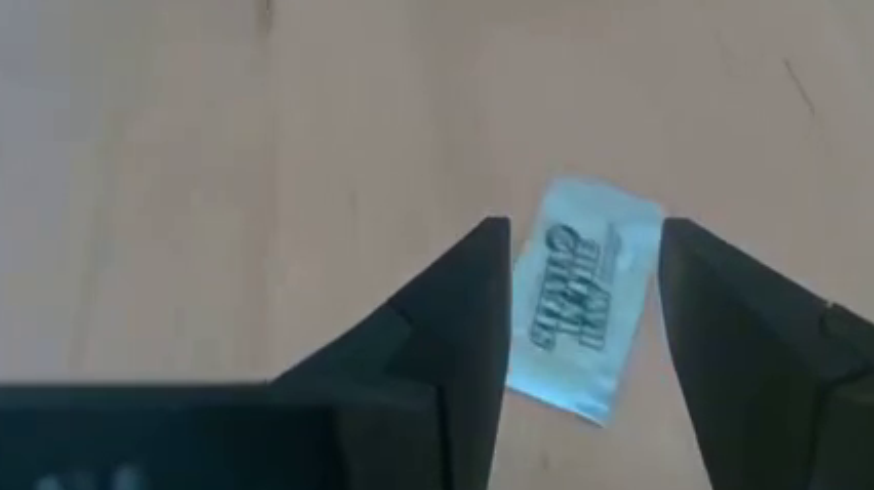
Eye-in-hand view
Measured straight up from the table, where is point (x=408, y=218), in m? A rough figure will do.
0.00 m.

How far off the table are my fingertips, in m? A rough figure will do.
0.06 m.

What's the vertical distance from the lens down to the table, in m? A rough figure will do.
0.17 m.

